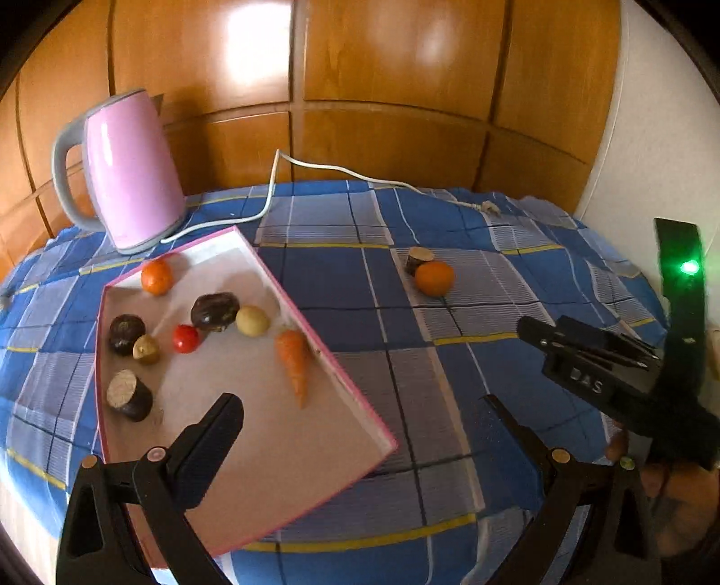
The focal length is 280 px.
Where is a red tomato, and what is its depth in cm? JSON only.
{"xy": [186, 339], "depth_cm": 19.8}
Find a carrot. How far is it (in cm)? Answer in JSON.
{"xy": [295, 362], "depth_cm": 19.9}
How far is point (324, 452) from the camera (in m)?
0.168
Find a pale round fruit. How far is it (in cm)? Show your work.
Position in the image: (253, 321)
Endpoints: (243, 334), (261, 308)
Apparent size = √((261 − 243)² + (334 − 308)²) = 32 px
Actual size ≈ 2.6 cm
Depth = focal length × actual size ÷ apparent size = 280 × 2.6 ÷ 32 = 22.8 cm
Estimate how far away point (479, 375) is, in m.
0.224
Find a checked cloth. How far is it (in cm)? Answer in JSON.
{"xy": [324, 270], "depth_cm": 30.5}
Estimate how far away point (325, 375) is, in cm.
20.7
